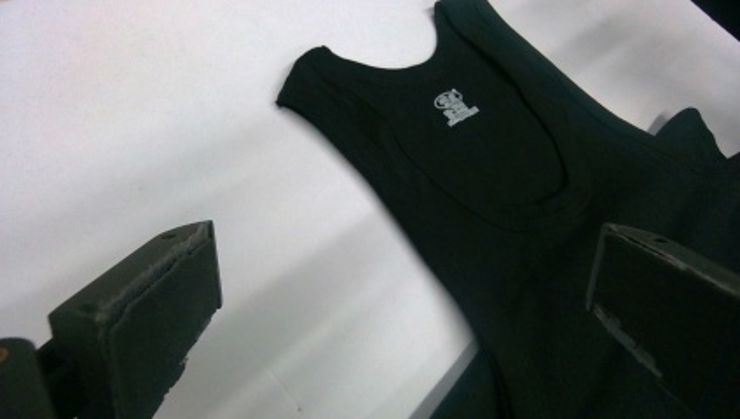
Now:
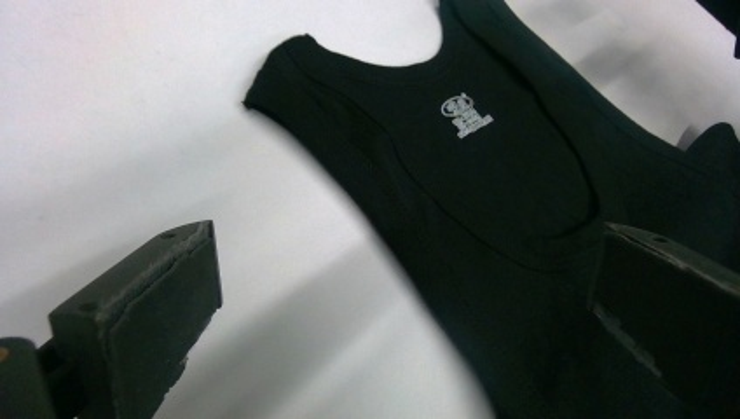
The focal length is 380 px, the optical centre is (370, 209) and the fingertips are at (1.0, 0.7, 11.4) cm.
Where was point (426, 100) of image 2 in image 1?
[422, 95]
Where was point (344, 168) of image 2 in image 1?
[355, 152]
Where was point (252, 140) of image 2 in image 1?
[282, 133]
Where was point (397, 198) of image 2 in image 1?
[397, 174]
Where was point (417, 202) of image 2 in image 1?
[413, 178]
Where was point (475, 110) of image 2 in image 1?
[463, 103]
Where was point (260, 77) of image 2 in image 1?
[289, 82]
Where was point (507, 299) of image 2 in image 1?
[485, 252]
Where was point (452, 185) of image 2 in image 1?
[443, 164]
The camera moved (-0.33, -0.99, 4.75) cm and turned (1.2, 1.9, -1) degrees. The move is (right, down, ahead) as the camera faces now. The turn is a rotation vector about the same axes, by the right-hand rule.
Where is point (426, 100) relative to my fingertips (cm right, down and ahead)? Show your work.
Same point in image 1: (422, 95)
Lens distortion: small
With the camera's turn undone = (422, 95) rotated by (-1.2, -1.9, 1) degrees = (411, 105)
Parallax in x = 411 − 426 = -15 px
Pixels from centre = 411 − 370 = 41 px
Depth = (focal length × move right − pixels from centre × move ahead) ÷ parallax = (380 × (-0.33) − 41 × 4.75) ÷ (-15) = (-125.4 − 194.75) ÷ (-15) = -320.15 ÷ (-15) = 21.3 cm
Right of the camera = (x − centre x) × depth ÷ focal length = (426 − 370) × 21.3 ÷ 380 = 3.1 cm
Down from the camera = (y − centre y) × depth ÷ focal length = (100 − 209) × 21.3 ÷ 380 = -6.1 cm
Offset = (right, down, depth) − fingertips = (3.1, -6.1, 21.3) − (1.0, 0.7, 11.4) = (2.1, -6.8, 9.9) cm
Between the fingers? no
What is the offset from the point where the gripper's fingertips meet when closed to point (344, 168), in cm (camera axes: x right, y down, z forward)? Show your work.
Same point in image 1: (355, 152)
Lens distortion: small
With the camera's turn undone = (355, 152) rotated by (-1.2, -1.9, 1) degrees = (343, 160)
Parallax in y = 160 − 168 = -8 px, too small to triangulate
Depth ≈ 16.8 cm
Right of the camera = (x − centre x) × depth ÷ focal length = (344 − 370) × 16.8 ÷ 380 = -1.1 cm
Down from the camera = (y − centre y) × depth ÷ focal length = (168 − 209) × 16.8 ÷ 380 = -1.8 cm
Offset = (right, down, depth) − fingertips = (-1.1, -1.8, 16.8) − (1.0, 0.7, 11.4) = (-2.1, -2.5, 5.4) cm
Between the fingers? no
